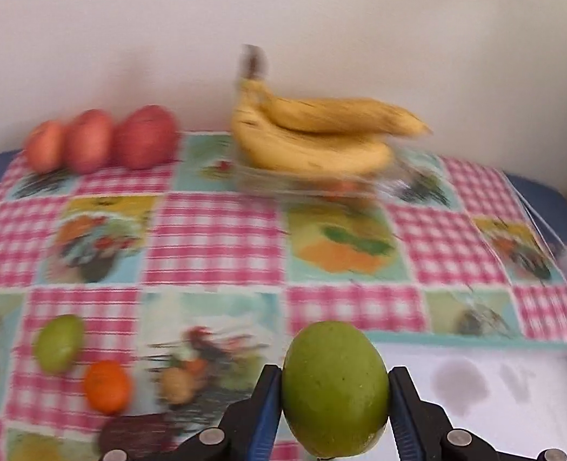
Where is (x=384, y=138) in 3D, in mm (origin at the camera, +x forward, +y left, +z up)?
(341, -106, 103)

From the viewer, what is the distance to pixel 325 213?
340mm

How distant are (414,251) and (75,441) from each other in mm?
342

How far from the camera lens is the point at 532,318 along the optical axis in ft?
0.888

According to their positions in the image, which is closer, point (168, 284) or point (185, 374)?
point (185, 374)

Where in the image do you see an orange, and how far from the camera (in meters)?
[107,386], 0.177 meters

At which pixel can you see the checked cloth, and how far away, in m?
(218, 241), 0.296 m

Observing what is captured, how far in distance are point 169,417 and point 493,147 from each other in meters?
0.566

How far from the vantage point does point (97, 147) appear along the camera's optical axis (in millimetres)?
338

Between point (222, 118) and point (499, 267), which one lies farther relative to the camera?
point (222, 118)

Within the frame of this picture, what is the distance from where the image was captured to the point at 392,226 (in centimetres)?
33.7

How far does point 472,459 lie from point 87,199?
1.274 feet

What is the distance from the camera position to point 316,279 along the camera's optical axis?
276 mm

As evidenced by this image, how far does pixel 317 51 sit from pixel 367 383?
0.389 m

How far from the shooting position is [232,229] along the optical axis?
1.011 ft

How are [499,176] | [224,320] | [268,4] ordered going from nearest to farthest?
[224,320], [268,4], [499,176]

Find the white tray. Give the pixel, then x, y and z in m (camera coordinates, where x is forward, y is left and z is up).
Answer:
(515, 425), at (0.193, -0.195, -0.160)

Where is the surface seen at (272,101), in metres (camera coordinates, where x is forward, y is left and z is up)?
(0.312, 0.014, 0.128)

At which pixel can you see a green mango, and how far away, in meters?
(335,388), 0.091 meters

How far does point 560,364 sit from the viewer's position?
23.4 cm

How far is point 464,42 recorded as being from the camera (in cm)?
34.8
